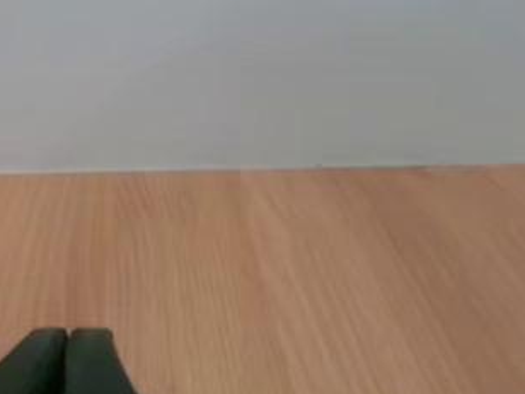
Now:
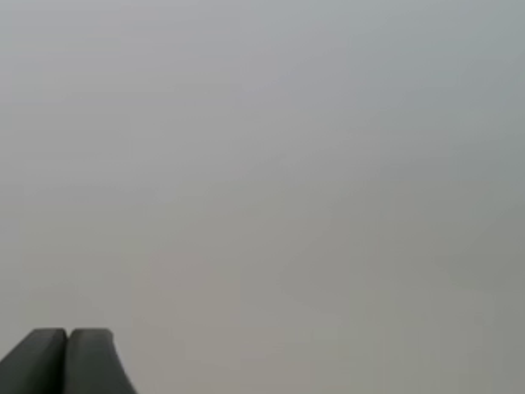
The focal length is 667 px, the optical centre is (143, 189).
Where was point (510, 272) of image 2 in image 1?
out of view
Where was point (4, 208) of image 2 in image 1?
out of view
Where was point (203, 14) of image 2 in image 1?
out of view
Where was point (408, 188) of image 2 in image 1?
out of view
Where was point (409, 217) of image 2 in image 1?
out of view
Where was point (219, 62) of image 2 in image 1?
out of view
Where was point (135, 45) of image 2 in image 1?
out of view
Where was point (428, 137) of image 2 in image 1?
out of view
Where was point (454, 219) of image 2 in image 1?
out of view
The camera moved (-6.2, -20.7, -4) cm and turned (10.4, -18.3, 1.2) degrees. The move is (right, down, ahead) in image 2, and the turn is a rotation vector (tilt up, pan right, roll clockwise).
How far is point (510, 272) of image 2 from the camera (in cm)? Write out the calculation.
Same point in image 1: out of view, so can't triangulate
Depth by eye: about 42.9 cm
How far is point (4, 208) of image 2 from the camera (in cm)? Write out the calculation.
Same point in image 1: out of view, so can't triangulate
Depth by eye: about 51.9 cm
